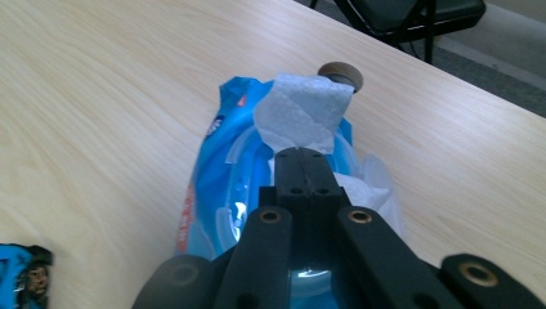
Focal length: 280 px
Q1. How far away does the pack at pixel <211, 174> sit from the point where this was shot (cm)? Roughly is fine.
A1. 17 centimetres

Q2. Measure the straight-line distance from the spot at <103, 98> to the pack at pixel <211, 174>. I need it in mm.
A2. 182 millimetres

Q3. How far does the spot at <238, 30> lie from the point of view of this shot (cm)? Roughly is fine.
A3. 34 centimetres

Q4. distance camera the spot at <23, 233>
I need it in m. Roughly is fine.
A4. 0.21 metres

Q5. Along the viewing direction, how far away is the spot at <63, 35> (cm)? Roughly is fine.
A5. 32 centimetres

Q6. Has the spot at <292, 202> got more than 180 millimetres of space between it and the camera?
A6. No

